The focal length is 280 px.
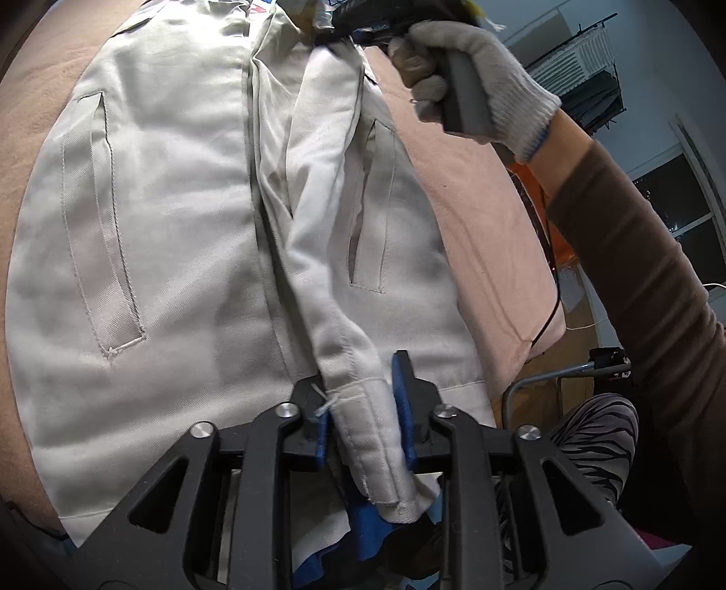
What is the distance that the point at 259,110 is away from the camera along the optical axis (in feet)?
0.483

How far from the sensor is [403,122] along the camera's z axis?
280 millimetres

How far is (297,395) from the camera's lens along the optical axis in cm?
9.6

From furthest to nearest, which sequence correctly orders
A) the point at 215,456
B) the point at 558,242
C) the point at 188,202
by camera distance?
the point at 558,242
the point at 188,202
the point at 215,456

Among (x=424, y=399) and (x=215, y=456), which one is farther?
(x=424, y=399)

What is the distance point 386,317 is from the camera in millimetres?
166

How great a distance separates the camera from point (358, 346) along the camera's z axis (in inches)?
4.14

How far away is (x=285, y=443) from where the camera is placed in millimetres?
72

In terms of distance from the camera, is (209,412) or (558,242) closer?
(209,412)

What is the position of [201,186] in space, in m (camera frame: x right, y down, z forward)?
(-0.084, -0.053, 0.121)

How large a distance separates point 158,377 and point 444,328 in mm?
169

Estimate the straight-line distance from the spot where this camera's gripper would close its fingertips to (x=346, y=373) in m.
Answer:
0.032

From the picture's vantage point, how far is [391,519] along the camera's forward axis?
8.4 centimetres

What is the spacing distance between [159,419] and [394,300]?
146 millimetres

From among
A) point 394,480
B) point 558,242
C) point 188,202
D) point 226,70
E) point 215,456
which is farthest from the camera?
point 558,242

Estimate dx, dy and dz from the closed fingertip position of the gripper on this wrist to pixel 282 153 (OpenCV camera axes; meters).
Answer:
(-0.046, -0.111, 0.010)

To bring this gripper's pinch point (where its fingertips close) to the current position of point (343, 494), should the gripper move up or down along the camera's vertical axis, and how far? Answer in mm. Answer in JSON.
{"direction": "down", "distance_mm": 63}

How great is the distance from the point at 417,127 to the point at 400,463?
34.1 centimetres

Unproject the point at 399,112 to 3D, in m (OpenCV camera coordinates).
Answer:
(0.043, -0.208, 0.282)

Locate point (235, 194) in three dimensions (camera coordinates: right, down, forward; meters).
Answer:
(-0.067, -0.049, 0.129)

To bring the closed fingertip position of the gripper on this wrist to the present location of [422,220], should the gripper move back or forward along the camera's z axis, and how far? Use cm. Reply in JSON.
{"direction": "forward", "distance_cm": 8.5}

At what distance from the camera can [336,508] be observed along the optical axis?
0.347ft

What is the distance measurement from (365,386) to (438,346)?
90mm

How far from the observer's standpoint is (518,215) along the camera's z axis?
0.421 metres

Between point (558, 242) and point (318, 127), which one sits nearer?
point (318, 127)

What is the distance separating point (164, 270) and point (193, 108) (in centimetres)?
11.4

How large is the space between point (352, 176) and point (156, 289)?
0.142 metres
